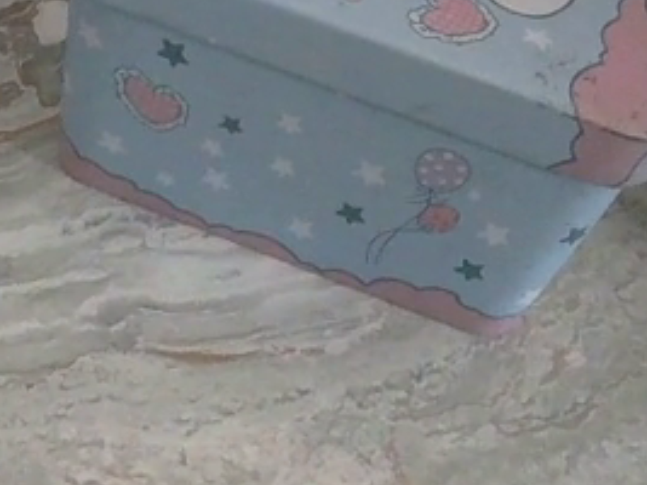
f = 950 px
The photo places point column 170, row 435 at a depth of 8 in.
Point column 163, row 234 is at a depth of 9 in.
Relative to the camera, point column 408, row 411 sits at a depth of 9 in.
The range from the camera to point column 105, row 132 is 8 in.
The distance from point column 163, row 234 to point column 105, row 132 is 1 in.
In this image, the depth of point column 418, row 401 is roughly 9 in.
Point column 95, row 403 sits 8 in from the camera.
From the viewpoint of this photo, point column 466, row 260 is 9 in away.
